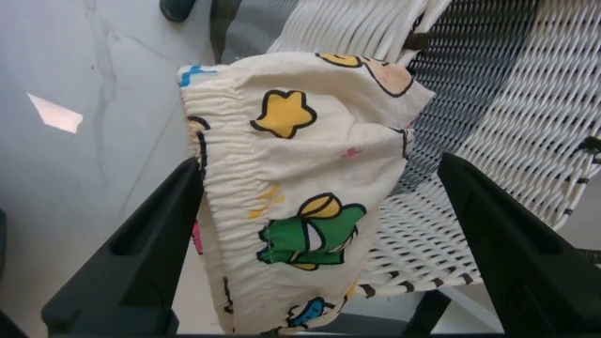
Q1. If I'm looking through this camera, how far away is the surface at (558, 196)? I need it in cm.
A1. roughly 33 cm

